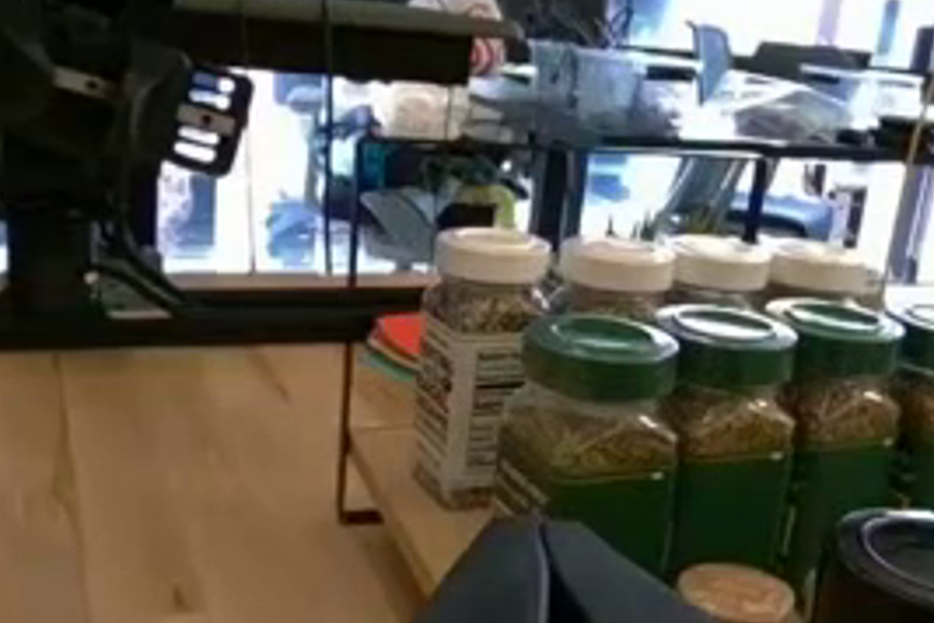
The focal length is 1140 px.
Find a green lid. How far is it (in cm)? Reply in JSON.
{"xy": [596, 355], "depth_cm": 32.0}
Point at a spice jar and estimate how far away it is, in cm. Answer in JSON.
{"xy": [589, 442], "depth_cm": 32.0}
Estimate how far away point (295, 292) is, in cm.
84.0
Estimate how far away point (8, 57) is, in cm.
53.1
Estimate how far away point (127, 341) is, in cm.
75.5
